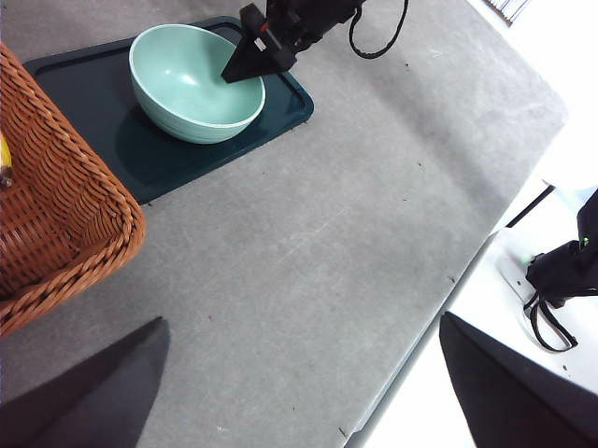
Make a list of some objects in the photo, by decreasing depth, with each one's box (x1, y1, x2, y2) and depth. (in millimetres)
1. dark green tray: [24, 17, 314, 203], 392 mm
2. brown wicker basket: [0, 42, 145, 335], 311 mm
3. yellow banana: [0, 133, 13, 188], 285 mm

